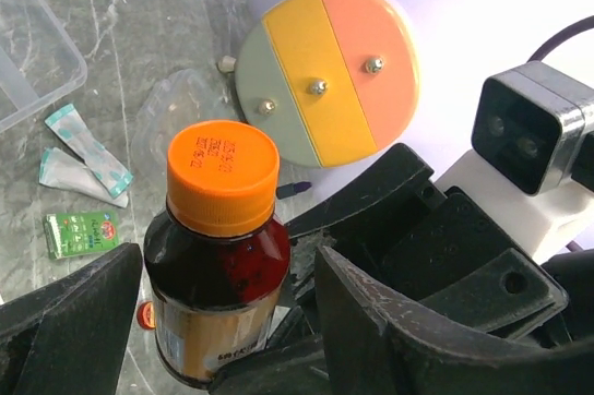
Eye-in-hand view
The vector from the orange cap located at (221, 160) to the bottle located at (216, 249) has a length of 1.0 inches.
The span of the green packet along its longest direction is 2.2 inches.
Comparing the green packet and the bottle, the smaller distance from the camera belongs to the bottle.
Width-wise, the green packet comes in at 1.3 inches.
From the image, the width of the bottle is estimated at 1.7 inches.
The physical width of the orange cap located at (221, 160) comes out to 1.1 inches.
